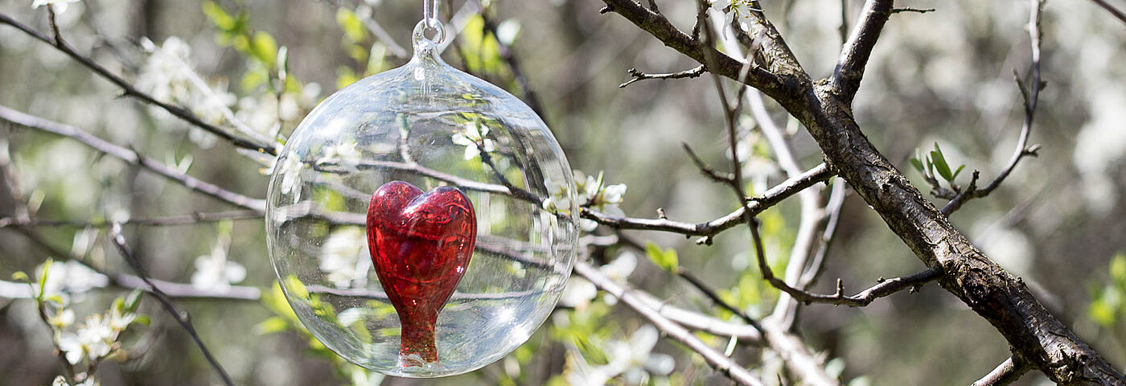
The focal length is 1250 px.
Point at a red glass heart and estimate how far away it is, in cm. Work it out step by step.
Location: (419, 256)
Edge pixels: (419, 190), (419, 363)
Size in pixels = 363 - 190 = 173 px
Real size ≈ 4.8 cm
Distance = focal length · real size / size in pixels = 1250 · 4.8 / 173 = 34.7 cm
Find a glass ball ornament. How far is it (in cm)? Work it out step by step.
Location: (421, 220)
Edge pixels: (421, 22), (425, 376)
Size in pixels = √((425 - 421)² + (376 - 22)²) = 354 px
Real size ≈ 10.2 cm
Distance = focal length · real size / size in pixels = 1250 · 10.2 / 354 = 36.0 cm
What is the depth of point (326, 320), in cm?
35.7
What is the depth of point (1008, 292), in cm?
32.2
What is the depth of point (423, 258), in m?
0.344
